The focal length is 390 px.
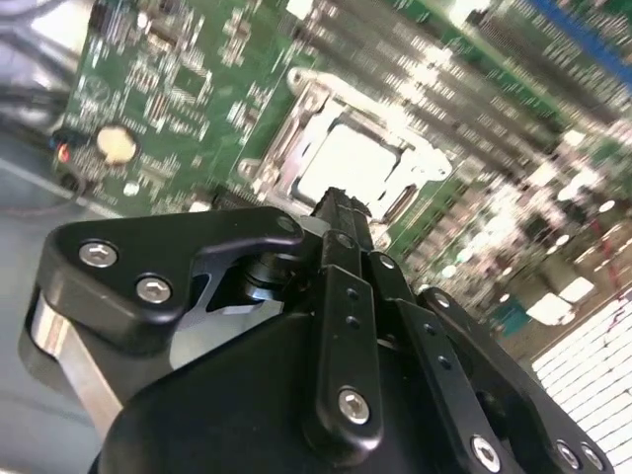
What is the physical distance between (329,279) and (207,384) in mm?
39

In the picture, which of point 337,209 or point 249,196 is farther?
point 249,196

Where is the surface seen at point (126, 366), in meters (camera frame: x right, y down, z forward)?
(-0.031, 0.022, 0.065)

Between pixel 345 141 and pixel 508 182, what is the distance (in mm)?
98

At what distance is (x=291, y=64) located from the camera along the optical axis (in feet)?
0.629

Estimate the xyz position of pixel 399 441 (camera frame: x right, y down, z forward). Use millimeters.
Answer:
(15, 36, 67)

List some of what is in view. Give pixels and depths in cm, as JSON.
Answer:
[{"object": "cpu cover", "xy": [298, 99], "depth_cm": 19.7}]

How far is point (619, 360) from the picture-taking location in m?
0.203

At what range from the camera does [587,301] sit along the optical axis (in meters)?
0.231

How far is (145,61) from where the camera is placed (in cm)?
19.2

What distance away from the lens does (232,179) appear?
224 mm

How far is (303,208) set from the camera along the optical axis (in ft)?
0.751

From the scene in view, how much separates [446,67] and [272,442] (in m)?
0.186

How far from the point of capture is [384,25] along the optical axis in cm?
17.9

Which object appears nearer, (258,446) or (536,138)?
(258,446)

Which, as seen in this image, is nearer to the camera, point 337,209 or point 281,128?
point 337,209

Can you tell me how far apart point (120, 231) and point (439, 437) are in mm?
71

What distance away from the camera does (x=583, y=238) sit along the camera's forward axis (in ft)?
0.771
